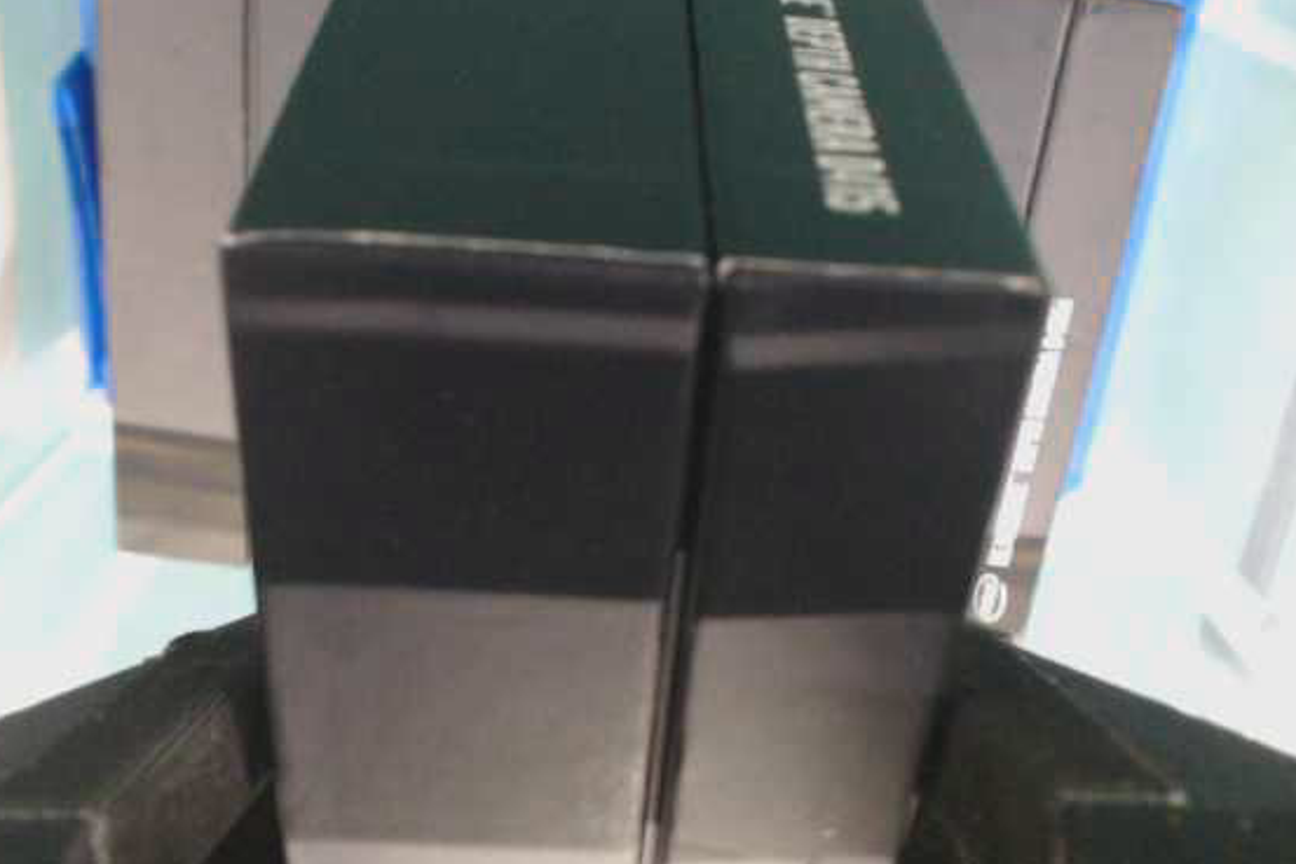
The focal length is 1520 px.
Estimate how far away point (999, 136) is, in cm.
30.2
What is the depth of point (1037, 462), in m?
0.329
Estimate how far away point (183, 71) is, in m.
0.304
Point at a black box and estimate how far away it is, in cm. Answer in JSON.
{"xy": [467, 275], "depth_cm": 9.5}
